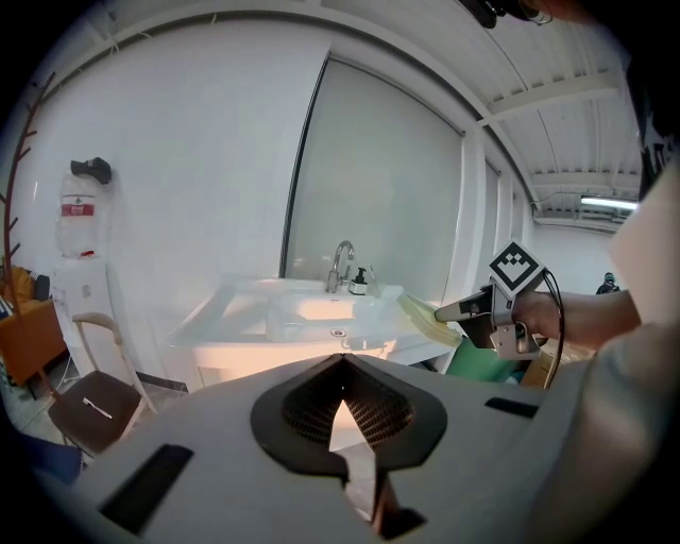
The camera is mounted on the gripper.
* **nearer to lens (the surface at [211, 149] / the dish at [424, 313]):** The dish at [424, 313]
* **sensor-to-surface at [236, 177] distance:** 0.592 metres
* **closest between the surface at [393, 274] and the surface at [371, 191]:** The surface at [371, 191]
* **range the dish at [424, 313] to the surface at [371, 191]:** 0.969 metres
* **the surface at [444, 218] distance from viewpoint:** 1.319 metres
* **estimated depth of the surface at [423, 197]:** 1.179 metres
* **estimated depth of the surface at [392, 270]:** 1.185 metres
